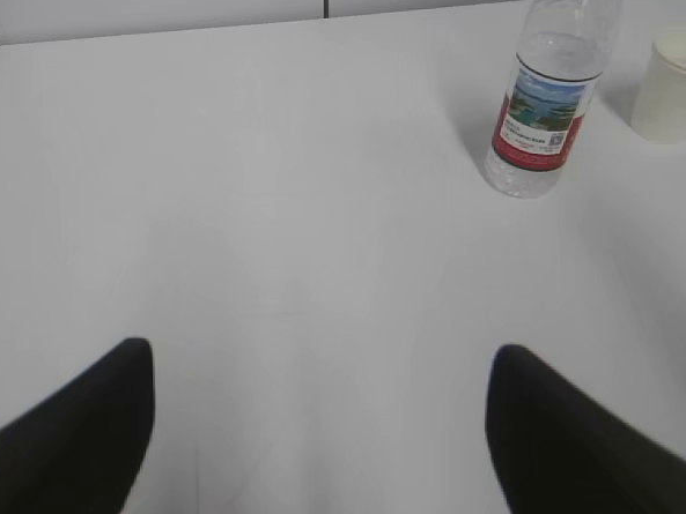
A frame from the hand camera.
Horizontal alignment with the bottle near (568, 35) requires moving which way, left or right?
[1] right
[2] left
[1] right
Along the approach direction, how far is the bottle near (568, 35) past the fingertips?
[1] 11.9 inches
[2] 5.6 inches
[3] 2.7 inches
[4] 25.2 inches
[1] 11.9 inches
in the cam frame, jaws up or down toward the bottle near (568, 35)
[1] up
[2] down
[1] up
